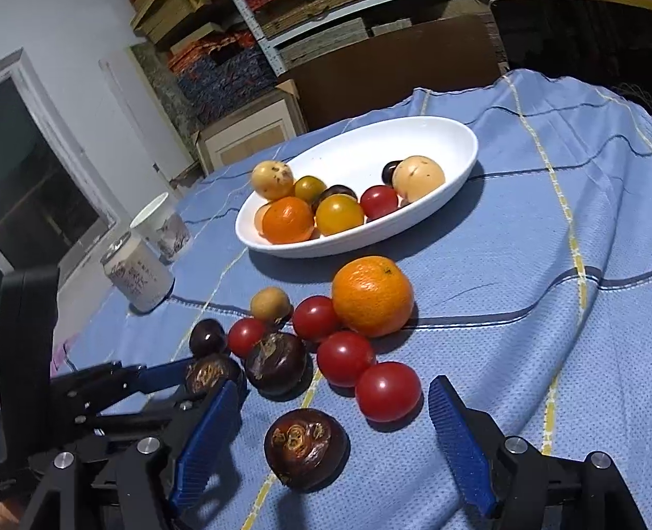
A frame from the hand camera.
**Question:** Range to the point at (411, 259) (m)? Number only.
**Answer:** 0.226

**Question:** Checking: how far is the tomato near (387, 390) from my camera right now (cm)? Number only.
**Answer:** 13.2

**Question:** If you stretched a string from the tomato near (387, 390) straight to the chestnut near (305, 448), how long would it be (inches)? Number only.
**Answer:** 1.8

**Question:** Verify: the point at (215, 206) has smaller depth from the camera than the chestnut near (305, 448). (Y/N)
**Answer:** N

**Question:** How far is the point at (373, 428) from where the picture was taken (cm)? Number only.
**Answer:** 14.4

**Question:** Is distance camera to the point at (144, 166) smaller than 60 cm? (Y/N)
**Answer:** N

